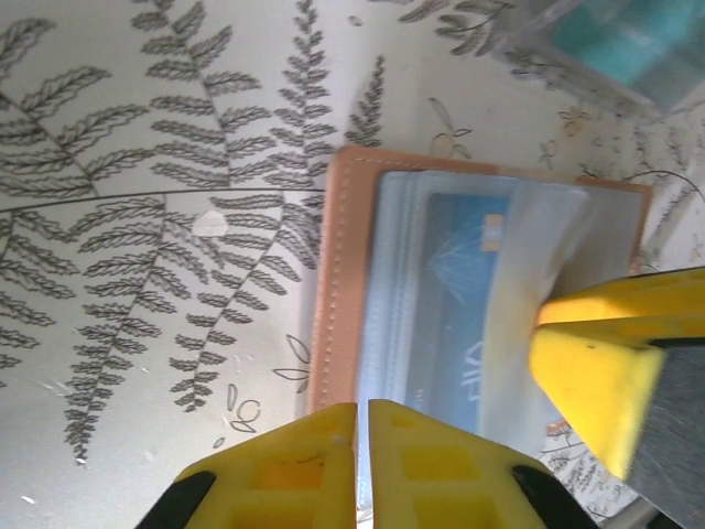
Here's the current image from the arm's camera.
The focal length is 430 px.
Would moving the gripper ahead by 2.2 in leave its fingertips short of the card holder at 336,276? Return a boolean.
False
Which horizontal direction does the blue card at 468,298 take toward the card holder at 336,276 in this image, right or left?
left
Should the gripper move up or down in the image if it needs to get away from the card holder at 336,276?
down
